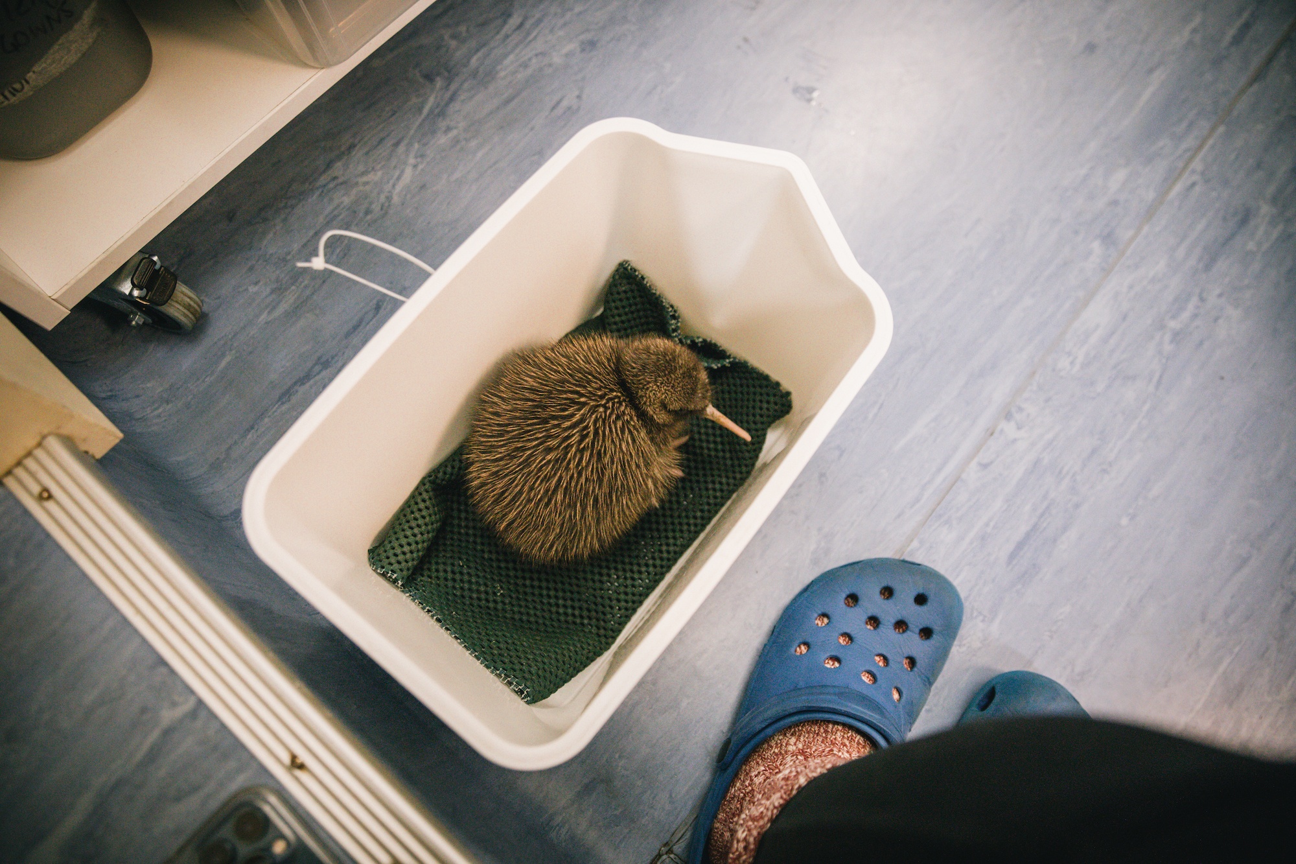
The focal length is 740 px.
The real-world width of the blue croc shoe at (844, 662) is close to 11.5 cm.
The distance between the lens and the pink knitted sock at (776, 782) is 40.4 cm.
